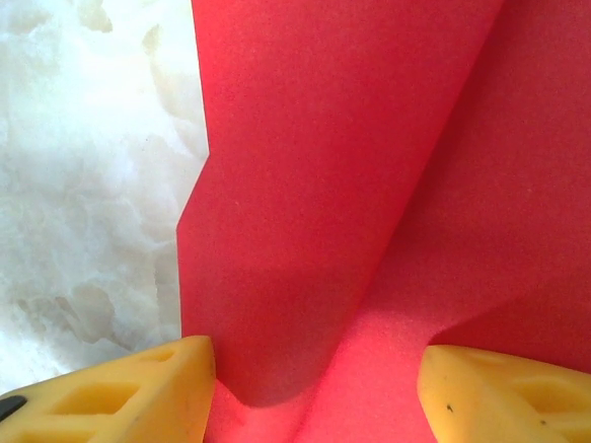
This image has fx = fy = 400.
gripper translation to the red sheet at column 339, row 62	0.1 inches to the right, then 2.5 inches up, then 0.2 inches forward
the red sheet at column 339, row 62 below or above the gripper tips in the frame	above
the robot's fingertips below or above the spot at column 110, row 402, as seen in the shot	above
